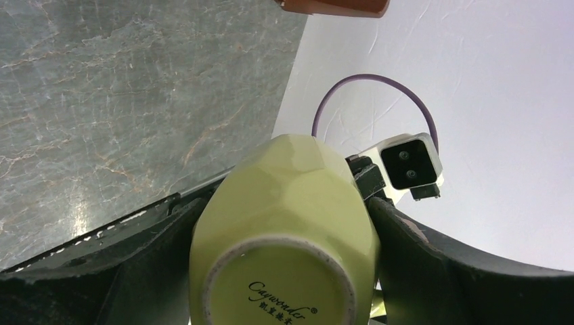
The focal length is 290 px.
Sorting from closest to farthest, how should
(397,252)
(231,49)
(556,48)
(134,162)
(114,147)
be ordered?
1. (397,252)
2. (114,147)
3. (134,162)
4. (231,49)
5. (556,48)

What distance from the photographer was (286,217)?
0.088 m

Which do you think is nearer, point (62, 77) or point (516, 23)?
point (62, 77)

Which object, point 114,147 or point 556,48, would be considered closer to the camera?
point 114,147

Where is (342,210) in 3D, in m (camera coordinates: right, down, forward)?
(0.017, 0.016, 0.100)

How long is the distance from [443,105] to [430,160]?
499mm

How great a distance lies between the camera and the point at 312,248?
0.272ft

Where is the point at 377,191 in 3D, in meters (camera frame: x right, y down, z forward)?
(0.071, 0.024, 0.243)

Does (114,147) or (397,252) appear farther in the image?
(114,147)

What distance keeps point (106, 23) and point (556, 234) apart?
3.023ft

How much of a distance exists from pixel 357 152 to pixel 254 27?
409 millimetres

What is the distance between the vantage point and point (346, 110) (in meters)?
0.757

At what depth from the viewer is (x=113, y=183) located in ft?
1.282

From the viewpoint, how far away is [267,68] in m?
0.633

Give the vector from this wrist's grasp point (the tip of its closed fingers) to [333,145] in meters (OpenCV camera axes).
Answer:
(0.115, -0.068, 0.647)

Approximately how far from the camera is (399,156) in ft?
0.859

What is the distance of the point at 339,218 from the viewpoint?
97mm

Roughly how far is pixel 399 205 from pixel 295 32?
1.668ft

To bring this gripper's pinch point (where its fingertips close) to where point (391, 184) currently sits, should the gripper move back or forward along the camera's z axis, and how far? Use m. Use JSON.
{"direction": "forward", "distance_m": 0.123}

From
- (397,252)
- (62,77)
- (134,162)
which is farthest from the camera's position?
(134,162)

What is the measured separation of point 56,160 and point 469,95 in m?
0.745

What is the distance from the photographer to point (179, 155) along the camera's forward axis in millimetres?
492

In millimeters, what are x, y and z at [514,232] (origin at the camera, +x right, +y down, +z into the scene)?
(530, 165, 691)

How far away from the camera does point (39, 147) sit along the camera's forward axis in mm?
289

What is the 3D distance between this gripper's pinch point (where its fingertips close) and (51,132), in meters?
0.285

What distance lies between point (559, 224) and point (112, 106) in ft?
2.928

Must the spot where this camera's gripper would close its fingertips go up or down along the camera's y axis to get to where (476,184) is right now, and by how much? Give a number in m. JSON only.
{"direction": "down", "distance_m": 0.031}
